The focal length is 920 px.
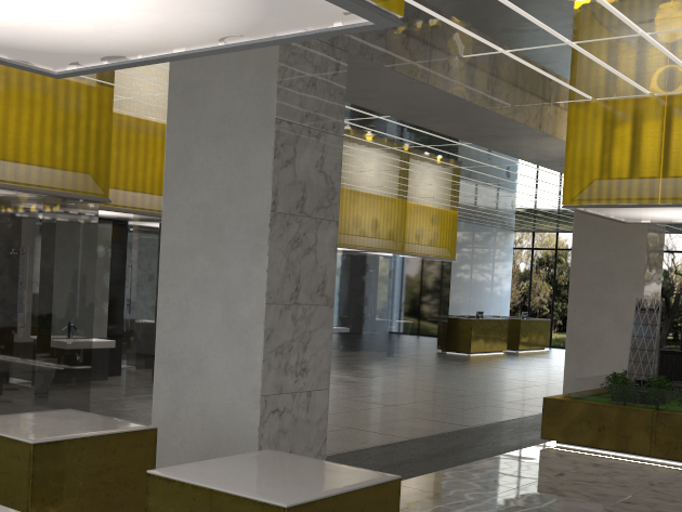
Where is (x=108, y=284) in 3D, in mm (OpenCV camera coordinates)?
(-5492, 653, 21374)

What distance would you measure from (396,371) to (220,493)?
23254 millimetres

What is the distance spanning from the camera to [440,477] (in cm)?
1311

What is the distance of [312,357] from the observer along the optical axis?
35.3 feet

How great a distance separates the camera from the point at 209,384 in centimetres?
1035

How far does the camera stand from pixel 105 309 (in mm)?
21298

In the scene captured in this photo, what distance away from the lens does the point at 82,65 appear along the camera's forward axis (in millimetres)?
6792

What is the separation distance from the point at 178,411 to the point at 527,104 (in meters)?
8.30

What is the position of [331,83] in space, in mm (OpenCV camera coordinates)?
(-125, -1988, 10945)

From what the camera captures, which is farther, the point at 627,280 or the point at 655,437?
the point at 627,280

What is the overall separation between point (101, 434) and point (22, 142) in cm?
798

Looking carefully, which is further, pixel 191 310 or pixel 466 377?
pixel 466 377

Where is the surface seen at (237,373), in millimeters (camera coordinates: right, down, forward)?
(-1148, 1305, 10133)

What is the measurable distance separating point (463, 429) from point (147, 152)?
848cm

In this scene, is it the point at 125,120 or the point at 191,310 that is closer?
the point at 191,310

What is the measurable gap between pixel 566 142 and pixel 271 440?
347 inches

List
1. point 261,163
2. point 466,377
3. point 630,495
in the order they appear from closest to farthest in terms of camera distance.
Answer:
point 261,163 → point 630,495 → point 466,377

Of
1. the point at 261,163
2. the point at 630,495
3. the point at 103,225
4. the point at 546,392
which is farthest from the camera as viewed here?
the point at 546,392

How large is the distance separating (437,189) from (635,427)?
53.2 feet

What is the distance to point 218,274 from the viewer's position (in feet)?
34.0

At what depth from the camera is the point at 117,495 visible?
8.22m

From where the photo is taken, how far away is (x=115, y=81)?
15690mm

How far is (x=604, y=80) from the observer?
14872 millimetres
